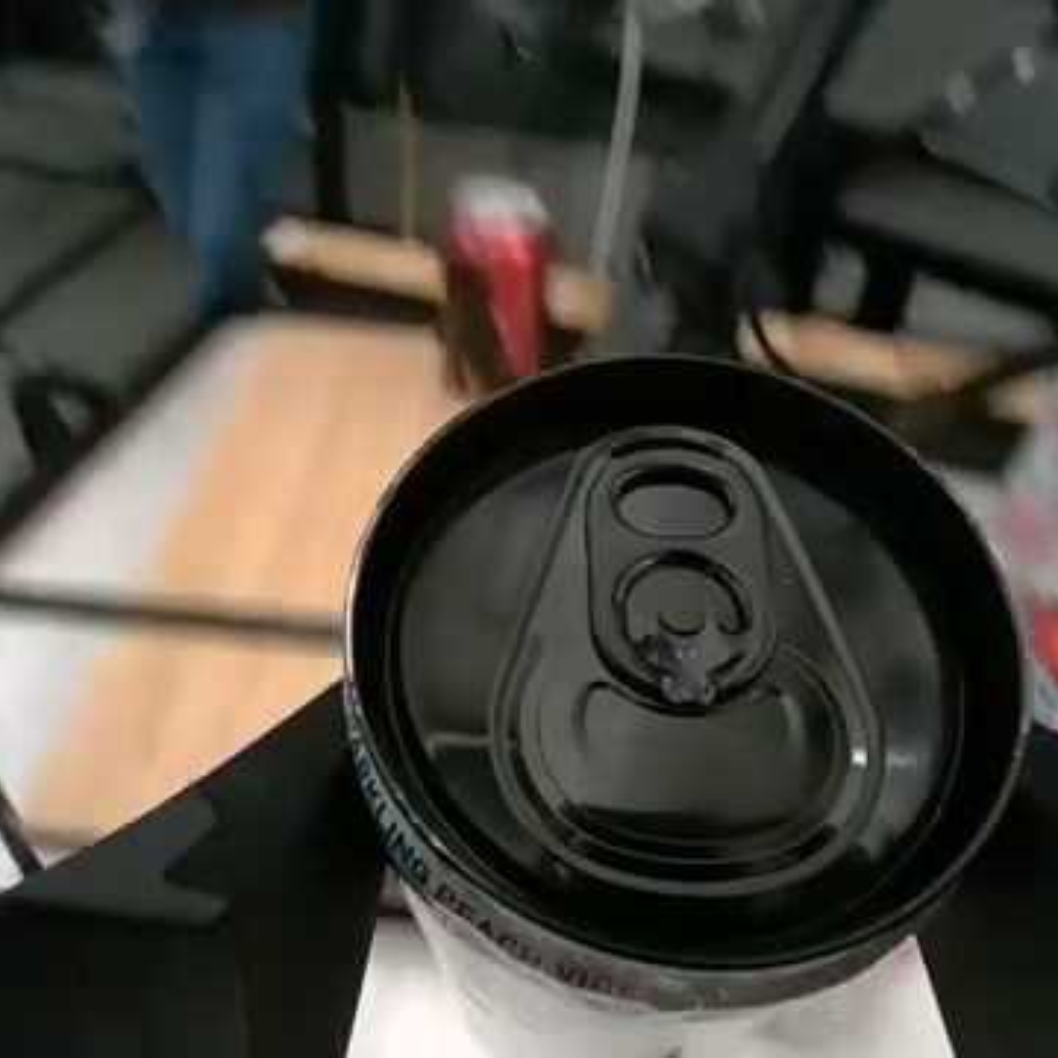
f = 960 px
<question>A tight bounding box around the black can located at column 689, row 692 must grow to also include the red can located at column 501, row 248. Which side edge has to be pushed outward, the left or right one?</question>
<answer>Left.</answer>
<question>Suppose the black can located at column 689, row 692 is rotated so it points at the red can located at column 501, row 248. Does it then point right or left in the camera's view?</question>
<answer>Left.</answer>
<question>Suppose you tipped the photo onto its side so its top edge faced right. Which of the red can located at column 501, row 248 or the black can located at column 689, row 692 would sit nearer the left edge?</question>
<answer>The black can.</answer>
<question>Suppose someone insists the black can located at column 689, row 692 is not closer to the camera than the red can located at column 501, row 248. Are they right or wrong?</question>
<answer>Wrong.</answer>
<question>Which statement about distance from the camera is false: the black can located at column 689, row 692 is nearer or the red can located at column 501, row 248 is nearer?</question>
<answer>The red can is nearer.</answer>
